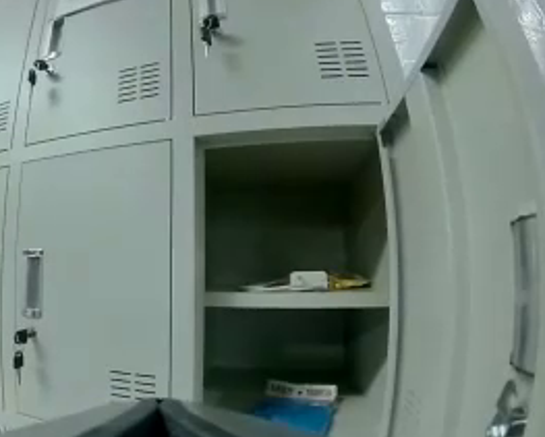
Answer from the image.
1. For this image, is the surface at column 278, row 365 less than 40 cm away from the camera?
no
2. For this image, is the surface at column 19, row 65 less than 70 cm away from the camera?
yes
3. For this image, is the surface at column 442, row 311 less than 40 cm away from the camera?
yes
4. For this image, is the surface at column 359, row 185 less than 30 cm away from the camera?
no
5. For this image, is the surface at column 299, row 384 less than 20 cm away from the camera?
no
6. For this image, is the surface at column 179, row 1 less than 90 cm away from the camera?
yes
